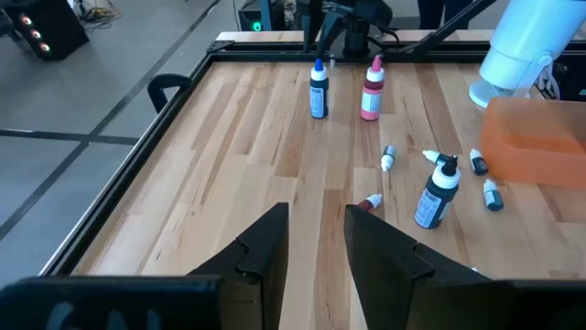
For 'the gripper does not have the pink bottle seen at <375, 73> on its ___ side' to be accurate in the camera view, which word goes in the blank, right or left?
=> Left.
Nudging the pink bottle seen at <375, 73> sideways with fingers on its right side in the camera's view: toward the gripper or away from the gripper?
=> Toward the gripper.
